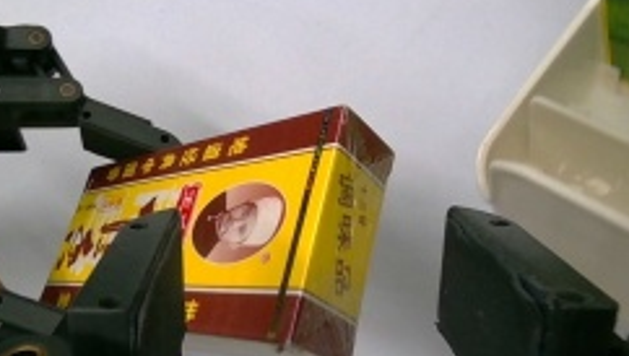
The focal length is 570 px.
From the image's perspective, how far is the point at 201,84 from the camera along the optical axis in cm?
32.6

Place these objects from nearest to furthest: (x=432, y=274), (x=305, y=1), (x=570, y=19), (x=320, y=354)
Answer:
(x=320, y=354) < (x=432, y=274) < (x=570, y=19) < (x=305, y=1)

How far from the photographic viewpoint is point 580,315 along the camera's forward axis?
7.0cm

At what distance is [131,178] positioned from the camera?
18.7cm

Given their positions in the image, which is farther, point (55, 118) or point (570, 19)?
point (570, 19)

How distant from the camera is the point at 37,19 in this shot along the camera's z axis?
0.410 meters

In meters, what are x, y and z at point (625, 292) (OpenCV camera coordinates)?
(0.090, 0.034, 0.171)

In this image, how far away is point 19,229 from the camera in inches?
12.63

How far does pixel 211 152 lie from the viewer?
0.537 ft

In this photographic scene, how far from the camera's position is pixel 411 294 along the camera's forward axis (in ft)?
0.765

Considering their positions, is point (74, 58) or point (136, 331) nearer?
point (136, 331)

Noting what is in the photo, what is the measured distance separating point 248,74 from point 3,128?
15.4cm

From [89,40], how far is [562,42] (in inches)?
11.79

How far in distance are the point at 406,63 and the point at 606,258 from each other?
15.6cm

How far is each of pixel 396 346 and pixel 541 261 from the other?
15.5 cm

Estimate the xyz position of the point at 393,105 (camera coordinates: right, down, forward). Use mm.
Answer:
(37, -35, 279)

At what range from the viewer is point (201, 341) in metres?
0.137

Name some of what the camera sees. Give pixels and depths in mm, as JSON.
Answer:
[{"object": "box", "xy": [235, 232], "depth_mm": 141}]
